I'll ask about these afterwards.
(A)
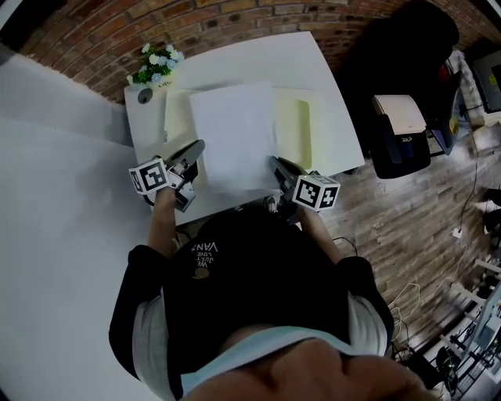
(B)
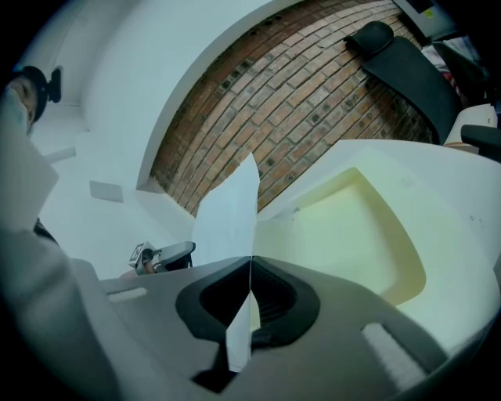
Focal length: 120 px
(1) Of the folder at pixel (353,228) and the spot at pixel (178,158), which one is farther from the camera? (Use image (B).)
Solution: The spot at pixel (178,158).
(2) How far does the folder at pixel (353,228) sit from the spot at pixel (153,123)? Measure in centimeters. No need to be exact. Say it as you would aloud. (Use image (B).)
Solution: Seventy-six centimetres.
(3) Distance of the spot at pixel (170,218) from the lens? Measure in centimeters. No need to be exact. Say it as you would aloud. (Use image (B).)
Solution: Sixty-two centimetres.
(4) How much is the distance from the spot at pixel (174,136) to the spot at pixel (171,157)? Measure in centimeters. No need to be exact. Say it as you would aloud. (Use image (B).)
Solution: Twelve centimetres.
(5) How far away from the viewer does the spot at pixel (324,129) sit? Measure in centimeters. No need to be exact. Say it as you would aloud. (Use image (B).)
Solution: Forty-four centimetres.
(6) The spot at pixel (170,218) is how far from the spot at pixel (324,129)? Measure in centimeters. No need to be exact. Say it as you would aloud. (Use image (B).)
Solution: Ninety-five centimetres.
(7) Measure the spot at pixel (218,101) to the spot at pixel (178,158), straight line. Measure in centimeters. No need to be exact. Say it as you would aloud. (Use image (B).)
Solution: Thirty-eight centimetres.
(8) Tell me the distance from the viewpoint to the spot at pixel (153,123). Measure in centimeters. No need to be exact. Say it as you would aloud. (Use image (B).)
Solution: Thirty-nine centimetres.
